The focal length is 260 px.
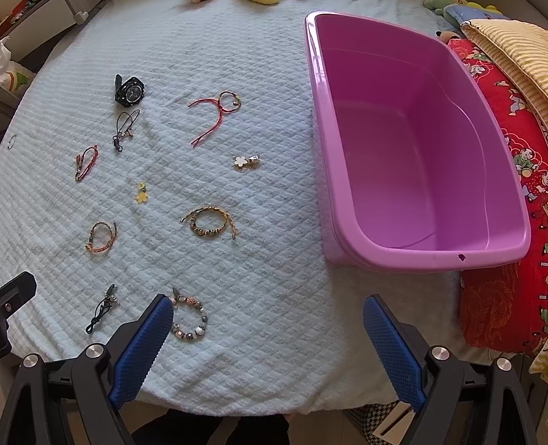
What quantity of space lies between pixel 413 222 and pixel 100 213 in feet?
1.73

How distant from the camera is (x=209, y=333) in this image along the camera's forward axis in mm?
326

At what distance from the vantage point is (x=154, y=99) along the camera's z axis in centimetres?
44.8

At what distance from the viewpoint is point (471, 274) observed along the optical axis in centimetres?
29.5

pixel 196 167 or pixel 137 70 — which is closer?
pixel 196 167

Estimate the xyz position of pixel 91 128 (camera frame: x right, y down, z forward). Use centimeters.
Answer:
(-40.2, -21.5, 43.3)

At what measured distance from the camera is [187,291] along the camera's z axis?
34.3 cm

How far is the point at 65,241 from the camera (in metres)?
0.35

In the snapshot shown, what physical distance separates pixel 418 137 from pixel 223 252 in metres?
0.41

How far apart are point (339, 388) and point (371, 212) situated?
0.27 metres

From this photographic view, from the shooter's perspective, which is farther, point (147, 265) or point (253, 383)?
point (147, 265)

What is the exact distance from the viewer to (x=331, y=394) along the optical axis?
296 millimetres

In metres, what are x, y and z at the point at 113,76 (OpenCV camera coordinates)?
(-0.403, -0.381, 0.478)

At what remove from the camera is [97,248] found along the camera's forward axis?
1.175ft

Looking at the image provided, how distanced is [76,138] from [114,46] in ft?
1.19

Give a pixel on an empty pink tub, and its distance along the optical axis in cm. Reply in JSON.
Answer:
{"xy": [412, 151], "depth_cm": 41.2}

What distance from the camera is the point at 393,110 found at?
17.07 inches

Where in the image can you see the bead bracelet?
(188, 317)
